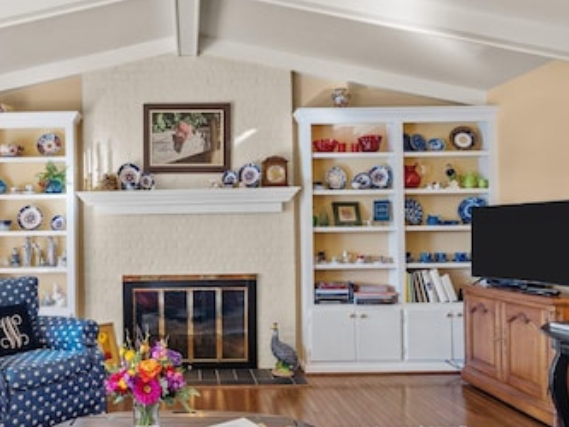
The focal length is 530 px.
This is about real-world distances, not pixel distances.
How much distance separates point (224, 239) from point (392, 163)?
64.8 inches

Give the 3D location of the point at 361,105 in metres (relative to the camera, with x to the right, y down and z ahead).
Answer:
(0.67, -1.00, 5.15)

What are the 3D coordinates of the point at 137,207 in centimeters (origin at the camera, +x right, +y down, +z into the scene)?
(-132, -5, 456)

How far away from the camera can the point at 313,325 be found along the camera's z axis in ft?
15.3

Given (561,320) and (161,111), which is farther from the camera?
(161,111)

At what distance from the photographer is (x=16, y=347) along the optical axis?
2.98 metres

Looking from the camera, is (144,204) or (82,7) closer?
(82,7)

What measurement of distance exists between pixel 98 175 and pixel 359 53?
98.4 inches

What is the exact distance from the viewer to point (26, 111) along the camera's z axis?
4.47 meters

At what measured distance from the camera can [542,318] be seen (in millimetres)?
3616

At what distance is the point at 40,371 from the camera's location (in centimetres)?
271

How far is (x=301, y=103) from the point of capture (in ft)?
16.8

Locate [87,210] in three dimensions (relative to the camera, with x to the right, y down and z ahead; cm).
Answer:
(-181, -3, 462)

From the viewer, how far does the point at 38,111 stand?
4.45 meters

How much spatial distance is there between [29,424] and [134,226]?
224cm

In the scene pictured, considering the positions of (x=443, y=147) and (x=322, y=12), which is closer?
(x=322, y=12)

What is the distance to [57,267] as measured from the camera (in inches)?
174

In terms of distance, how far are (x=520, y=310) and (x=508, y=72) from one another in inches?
77.5

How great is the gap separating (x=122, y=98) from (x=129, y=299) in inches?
73.1

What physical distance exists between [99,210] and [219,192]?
3.63 ft

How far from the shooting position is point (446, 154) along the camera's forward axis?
498 centimetres
